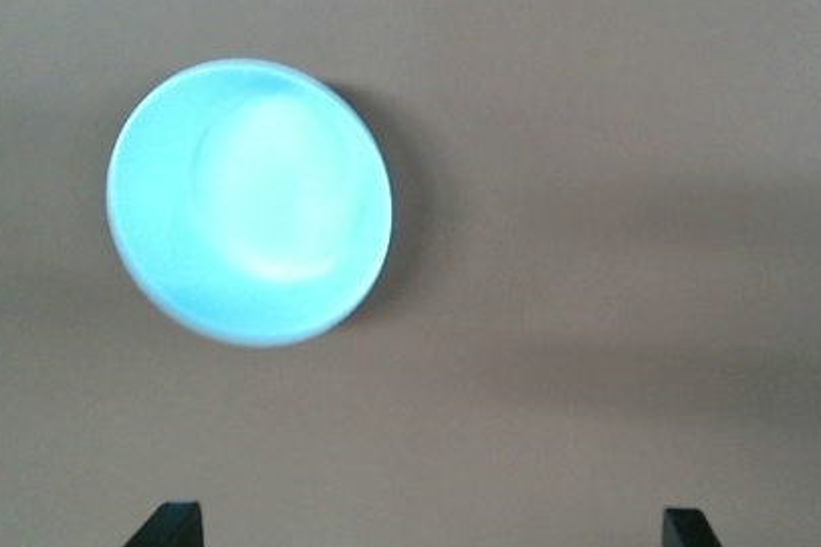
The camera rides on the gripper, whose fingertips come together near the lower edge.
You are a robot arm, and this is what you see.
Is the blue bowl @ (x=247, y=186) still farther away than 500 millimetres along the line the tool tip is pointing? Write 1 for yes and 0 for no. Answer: 0
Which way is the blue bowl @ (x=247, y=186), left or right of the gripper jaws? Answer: left
